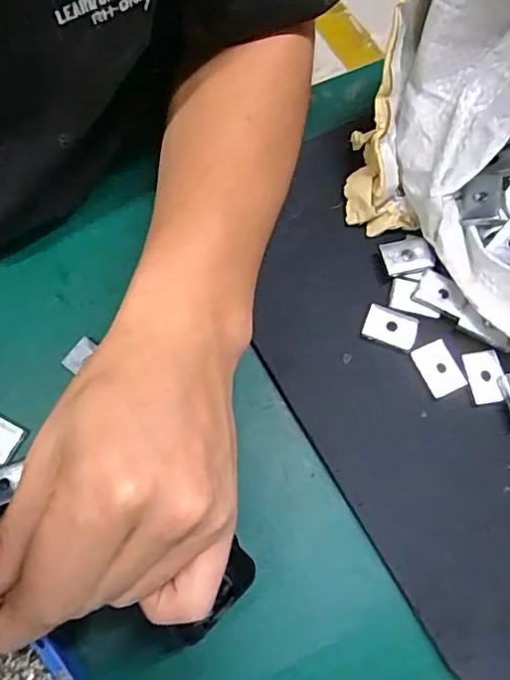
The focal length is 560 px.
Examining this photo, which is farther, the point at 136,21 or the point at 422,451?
the point at 422,451

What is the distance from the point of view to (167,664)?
287mm

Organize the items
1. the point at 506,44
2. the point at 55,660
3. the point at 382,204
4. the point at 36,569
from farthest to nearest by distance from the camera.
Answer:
the point at 382,204, the point at 506,44, the point at 55,660, the point at 36,569

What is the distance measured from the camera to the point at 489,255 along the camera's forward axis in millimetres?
296

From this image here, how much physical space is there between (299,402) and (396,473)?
0.200 feet

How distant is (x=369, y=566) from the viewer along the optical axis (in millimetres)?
282

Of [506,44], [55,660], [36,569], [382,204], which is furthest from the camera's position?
[382,204]

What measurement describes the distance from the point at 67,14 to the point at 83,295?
154mm

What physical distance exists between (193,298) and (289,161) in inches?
4.30

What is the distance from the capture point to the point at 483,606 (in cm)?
27.0

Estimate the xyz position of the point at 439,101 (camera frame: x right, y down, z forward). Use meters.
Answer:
(0.103, -0.133, 0.305)

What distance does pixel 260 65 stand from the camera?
0.278 metres

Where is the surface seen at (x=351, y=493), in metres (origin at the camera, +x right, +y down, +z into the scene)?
(0.049, 0.078, 0.292)

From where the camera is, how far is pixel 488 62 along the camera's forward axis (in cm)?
28.0

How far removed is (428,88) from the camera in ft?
1.005

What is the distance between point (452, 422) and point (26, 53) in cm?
26.5

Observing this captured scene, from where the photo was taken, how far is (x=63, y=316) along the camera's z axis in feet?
1.049

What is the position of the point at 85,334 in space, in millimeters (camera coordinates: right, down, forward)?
(-94, -4, 315)

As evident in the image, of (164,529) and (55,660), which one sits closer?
(164,529)

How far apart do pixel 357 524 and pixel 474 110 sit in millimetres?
221

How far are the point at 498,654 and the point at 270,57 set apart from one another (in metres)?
0.305

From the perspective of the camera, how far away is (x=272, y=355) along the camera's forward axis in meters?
0.315

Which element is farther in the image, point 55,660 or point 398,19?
point 398,19
